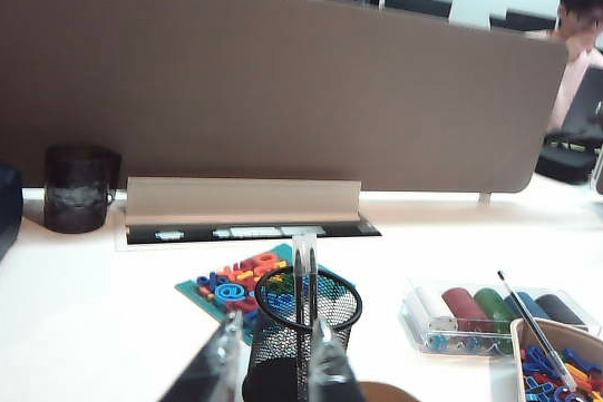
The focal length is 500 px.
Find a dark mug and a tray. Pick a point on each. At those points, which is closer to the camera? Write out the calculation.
Dark mug: pixel (76, 188), depth ≈ 63.0 cm
Tray: pixel (594, 350), depth ≈ 52.0 cm
Compare the depths: 52.0 < 63.0
Closer to the camera: tray
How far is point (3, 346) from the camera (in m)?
0.435
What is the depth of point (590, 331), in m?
0.560
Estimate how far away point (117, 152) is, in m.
0.716
